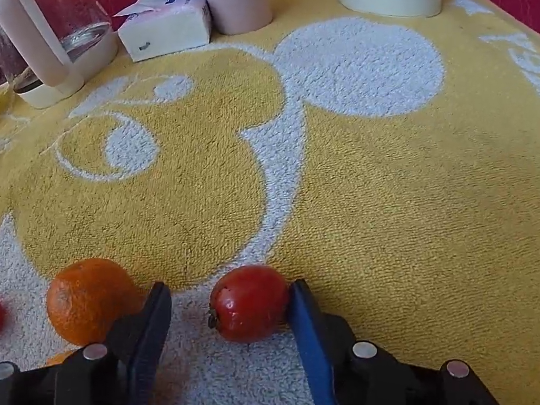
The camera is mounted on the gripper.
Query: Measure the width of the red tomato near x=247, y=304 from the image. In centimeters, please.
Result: 2.8 cm, roughly.
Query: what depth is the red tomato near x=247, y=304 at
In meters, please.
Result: It's roughly 0.105 m from the lens.
